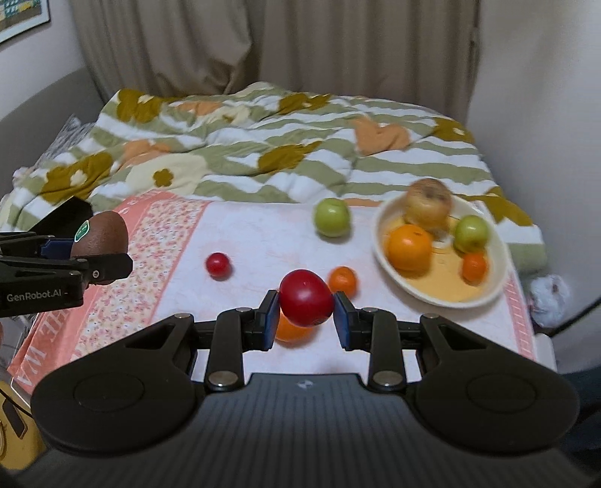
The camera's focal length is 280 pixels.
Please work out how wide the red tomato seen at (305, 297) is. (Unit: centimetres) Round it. Around 3 centimetres
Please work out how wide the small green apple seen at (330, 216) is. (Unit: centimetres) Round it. Around 5 centimetres
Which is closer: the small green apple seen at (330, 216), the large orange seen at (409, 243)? The large orange
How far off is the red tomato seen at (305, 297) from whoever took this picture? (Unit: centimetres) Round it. Around 13 centimetres
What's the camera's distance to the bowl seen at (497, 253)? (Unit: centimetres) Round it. Around 33 centimetres
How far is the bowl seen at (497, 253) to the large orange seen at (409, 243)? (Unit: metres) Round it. Around 0.15 metres
